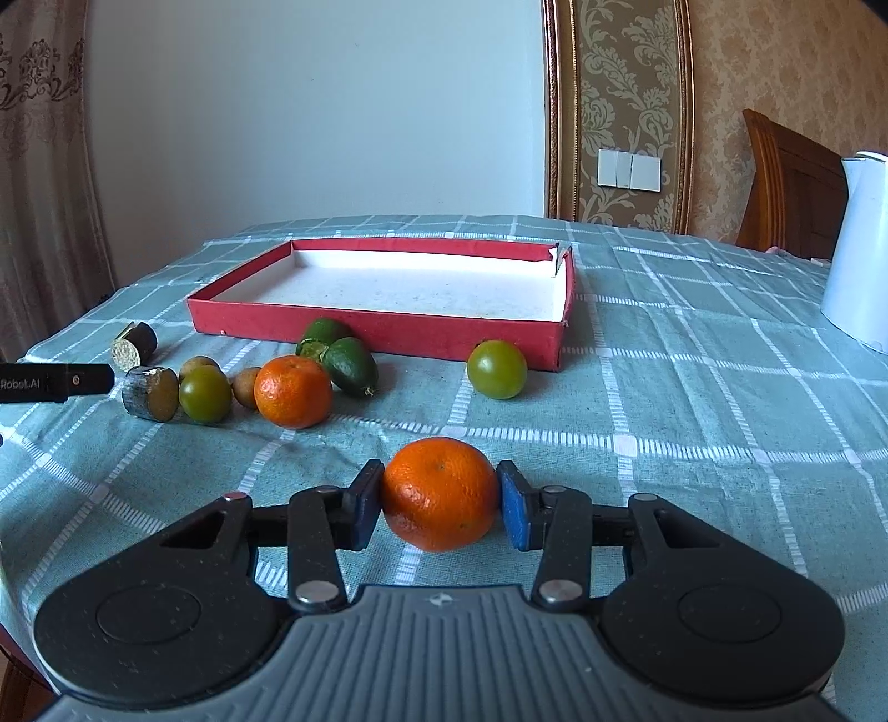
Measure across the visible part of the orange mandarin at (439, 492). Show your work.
Physical size: about 3.8 cm
Opposite edges: (429, 437), (451, 550)
Size in pixels = sqrt((451 - 429)^2 + (550 - 437)^2) = 115 px
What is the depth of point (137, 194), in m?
0.861
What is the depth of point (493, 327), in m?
0.258
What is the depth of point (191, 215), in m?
0.923
